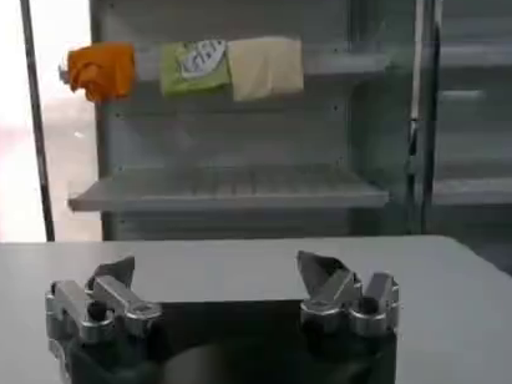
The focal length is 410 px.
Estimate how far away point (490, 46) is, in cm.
103.2
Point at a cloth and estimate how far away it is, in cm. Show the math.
Location: (267, 71)
Edges: (230, 72), (301, 64)
Span in the image = sqrt((301 - 230)**2 + (72 - 64)**2) = 71 px
Actual span ~ 18.4 cm
Distance = focal length * actual span / span in the image = 410 * 18.4 / 71 = 106.3 cm
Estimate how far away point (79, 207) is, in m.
1.184
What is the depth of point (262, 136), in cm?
148.2
